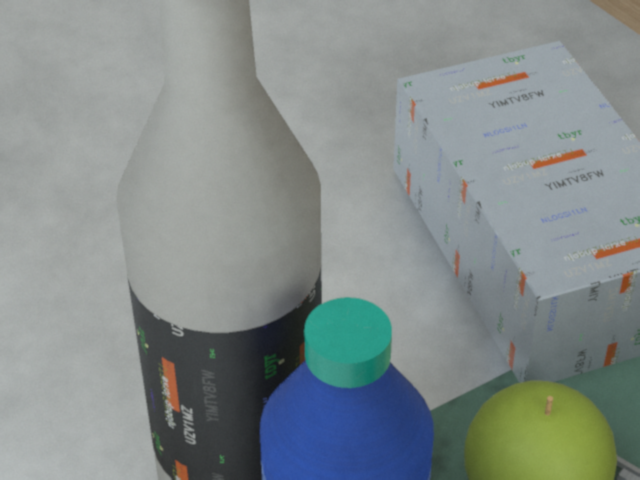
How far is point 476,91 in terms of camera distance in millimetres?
744

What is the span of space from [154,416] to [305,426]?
4.39 inches

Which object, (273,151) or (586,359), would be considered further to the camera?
(586,359)

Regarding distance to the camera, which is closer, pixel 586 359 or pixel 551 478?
pixel 551 478

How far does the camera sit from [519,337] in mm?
674

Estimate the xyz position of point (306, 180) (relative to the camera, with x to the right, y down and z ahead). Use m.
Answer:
(-0.005, -0.022, 0.506)

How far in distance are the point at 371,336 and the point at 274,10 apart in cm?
47.4

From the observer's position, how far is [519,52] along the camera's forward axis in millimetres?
768

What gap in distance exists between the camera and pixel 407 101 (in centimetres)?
74.7

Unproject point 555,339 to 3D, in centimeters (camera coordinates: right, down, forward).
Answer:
(11.2, 4.7, 66.6)

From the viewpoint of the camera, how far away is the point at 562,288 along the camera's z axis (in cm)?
64.4

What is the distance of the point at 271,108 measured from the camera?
1.606ft

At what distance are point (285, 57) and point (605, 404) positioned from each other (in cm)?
31.8

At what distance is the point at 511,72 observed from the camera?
0.76 metres

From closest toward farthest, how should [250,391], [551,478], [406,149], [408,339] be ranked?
[250,391]
[551,478]
[408,339]
[406,149]

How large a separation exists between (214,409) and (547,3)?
466mm

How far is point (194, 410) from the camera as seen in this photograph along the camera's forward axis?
0.55 metres
